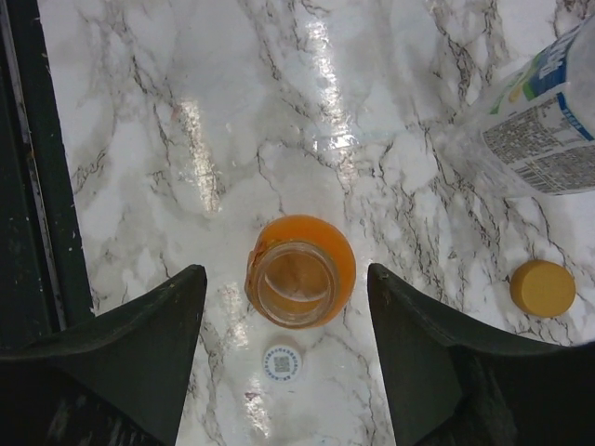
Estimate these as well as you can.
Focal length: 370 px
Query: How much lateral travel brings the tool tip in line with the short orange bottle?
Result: 6 mm right
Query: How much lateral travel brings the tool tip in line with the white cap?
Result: 7 mm left
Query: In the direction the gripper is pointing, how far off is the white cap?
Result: 13 mm
